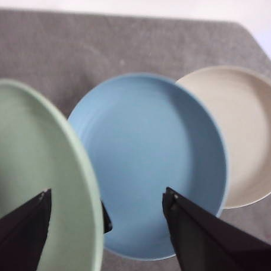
Query: what sideways move puts the gripper in line with the green plate at x=14, y=160?
(1) 3 inches to the left
(2) 3 inches to the right
Result: (1) 3 inches to the left
Query: Would the green plate at x=14, y=160 remain out ahead of the end effector after it moves 8.1 inches forward?
(1) No
(2) Yes
Result: (1) No
